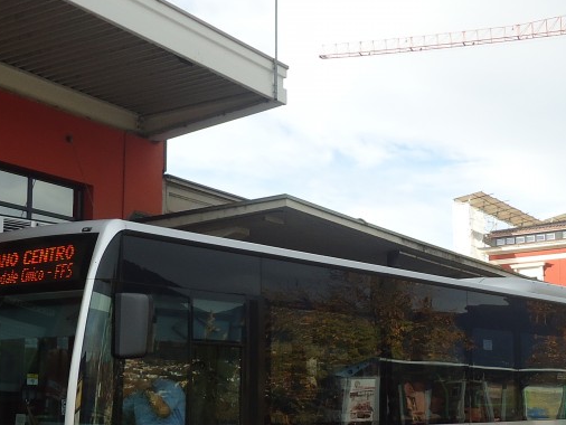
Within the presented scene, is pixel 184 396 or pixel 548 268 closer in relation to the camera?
pixel 184 396

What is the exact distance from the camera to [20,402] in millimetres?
7069

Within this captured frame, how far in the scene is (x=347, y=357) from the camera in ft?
29.1

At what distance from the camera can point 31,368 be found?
7.10 metres

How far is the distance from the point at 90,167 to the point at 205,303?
313 inches

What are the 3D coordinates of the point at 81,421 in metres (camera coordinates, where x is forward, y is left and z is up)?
(6.70, 1.42, -1.48)

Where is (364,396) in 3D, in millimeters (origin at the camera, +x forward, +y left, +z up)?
(9021, -786, -1785)

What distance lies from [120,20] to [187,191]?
4.73 meters

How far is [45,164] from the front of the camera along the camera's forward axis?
1436cm

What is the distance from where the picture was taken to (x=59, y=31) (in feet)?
43.1

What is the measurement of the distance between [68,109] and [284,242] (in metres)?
3.88

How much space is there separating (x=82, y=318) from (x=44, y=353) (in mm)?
450

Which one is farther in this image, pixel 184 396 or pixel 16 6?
pixel 16 6

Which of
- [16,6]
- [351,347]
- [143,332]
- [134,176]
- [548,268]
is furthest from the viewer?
[548,268]

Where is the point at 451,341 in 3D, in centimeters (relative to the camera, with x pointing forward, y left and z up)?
(1021, -185, -142)

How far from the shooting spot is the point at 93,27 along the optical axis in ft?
42.8

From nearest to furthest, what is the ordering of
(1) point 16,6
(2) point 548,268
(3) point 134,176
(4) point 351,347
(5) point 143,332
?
(5) point 143,332
(4) point 351,347
(1) point 16,6
(3) point 134,176
(2) point 548,268

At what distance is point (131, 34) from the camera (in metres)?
13.0

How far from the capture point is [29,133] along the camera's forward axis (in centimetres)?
1427

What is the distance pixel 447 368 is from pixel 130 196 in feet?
24.0

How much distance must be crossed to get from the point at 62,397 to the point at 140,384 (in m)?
0.57

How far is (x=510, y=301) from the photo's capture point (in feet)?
37.4

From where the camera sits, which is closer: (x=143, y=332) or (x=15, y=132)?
(x=143, y=332)
